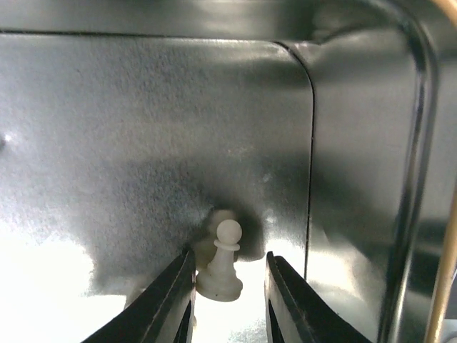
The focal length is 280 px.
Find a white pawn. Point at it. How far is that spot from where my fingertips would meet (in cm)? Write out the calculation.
Where the fingertips would meet: pixel (231, 270), depth ≈ 9.6 cm
White pawn: pixel (218, 282), depth ≈ 9.4 cm
Forward = object depth - fingertip depth = 9.4 - 9.6 = -0.2 cm
Right of the fingertips ≈ -0.4 cm
Down from the fingertips ≈ 0.3 cm
Distance = √(forward² + right² + down²) = √((-0.2)² + (-0.4)² + 0.3²) = 0.5 cm
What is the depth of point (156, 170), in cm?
8.8
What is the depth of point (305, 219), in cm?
10.6
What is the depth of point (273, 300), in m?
0.074
